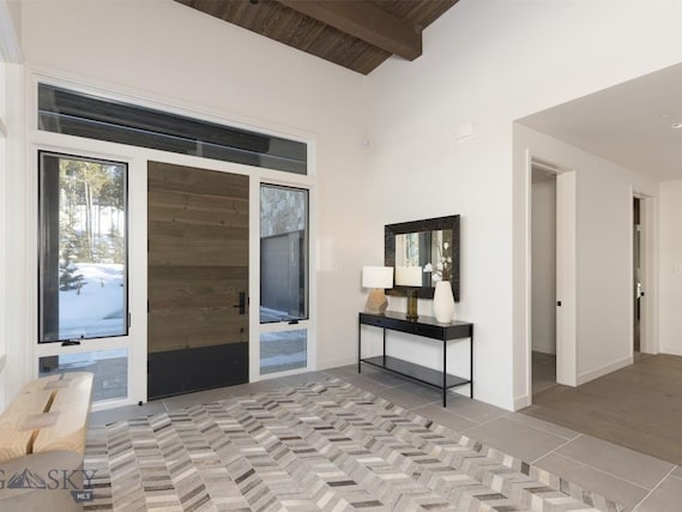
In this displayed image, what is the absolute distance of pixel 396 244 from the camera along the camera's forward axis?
4.71 meters

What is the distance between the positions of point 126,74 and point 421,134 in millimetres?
3116

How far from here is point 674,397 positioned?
376 cm

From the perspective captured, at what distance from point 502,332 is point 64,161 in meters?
4.25

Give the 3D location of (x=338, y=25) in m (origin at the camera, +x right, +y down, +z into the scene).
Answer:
(-0.03, -2.38, 3.87)

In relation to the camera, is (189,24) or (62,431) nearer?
(62,431)

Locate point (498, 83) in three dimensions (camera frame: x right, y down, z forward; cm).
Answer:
(149, -164, 357)

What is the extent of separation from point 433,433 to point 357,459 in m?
0.73

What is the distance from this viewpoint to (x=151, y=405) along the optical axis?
3482mm

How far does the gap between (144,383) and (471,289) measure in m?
3.34

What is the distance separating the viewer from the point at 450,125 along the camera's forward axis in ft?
13.3

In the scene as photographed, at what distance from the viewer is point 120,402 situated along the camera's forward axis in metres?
3.45

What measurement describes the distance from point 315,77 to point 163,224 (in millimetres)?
2655

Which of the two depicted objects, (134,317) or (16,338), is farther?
(134,317)

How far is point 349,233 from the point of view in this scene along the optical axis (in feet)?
16.5

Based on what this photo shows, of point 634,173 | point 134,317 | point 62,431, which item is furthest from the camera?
point 634,173

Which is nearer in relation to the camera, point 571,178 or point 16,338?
point 16,338

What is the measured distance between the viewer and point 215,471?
7.82 feet

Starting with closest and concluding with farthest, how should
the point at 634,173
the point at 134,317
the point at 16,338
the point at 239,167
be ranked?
the point at 16,338
the point at 134,317
the point at 239,167
the point at 634,173

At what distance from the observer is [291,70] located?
453 cm

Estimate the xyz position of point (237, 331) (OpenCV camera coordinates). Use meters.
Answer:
(-1.14, 0.84, 4.12)

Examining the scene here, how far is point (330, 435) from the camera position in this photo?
114 inches

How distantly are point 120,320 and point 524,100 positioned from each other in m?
4.21
